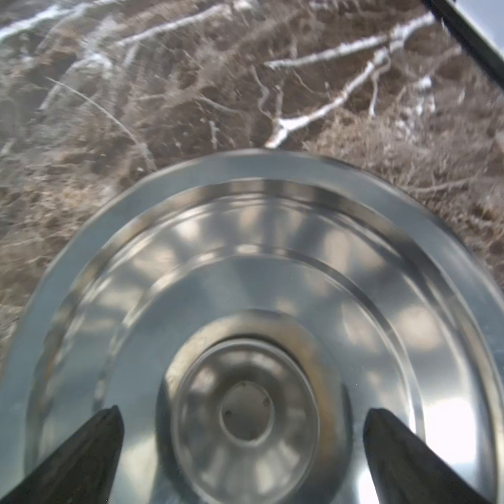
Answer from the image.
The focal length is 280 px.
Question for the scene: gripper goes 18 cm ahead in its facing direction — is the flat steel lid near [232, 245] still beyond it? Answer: no
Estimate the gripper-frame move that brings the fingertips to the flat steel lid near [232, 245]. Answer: 0.5 cm left / 2.7 cm up / 7.5 cm forward
